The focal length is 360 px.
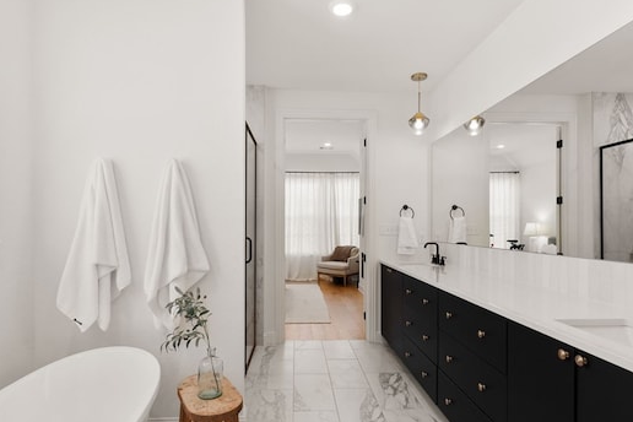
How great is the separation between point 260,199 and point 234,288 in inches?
67.9

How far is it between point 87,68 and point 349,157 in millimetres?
6196

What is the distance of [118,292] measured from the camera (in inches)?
77.4

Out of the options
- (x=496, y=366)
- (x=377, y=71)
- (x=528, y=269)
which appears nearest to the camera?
(x=496, y=366)

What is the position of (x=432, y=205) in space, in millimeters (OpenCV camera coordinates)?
(1207, -52, 3792)

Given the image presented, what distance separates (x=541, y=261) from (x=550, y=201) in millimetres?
375

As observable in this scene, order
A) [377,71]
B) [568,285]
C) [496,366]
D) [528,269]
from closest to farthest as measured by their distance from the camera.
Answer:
[496,366], [568,285], [528,269], [377,71]

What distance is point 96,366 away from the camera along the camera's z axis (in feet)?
5.72

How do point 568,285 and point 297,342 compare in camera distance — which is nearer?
point 568,285

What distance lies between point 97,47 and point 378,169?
8.74 ft

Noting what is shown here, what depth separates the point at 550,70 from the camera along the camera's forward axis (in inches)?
82.0

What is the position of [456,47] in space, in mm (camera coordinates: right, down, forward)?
(1116, -1298, 2947)

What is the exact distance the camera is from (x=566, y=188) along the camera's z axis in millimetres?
2038

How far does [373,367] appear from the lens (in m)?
3.10

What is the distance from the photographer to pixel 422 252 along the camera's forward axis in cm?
384

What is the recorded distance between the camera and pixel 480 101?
289 cm

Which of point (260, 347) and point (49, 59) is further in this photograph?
point (260, 347)

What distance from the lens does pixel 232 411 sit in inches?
58.8

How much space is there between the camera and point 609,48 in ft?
5.67

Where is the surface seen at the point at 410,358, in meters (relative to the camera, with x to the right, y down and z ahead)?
(0.74, 1.17, 2.81)

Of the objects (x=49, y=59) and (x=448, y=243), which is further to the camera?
(x=448, y=243)

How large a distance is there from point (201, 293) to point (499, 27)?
2700 millimetres

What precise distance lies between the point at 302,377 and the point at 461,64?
297cm
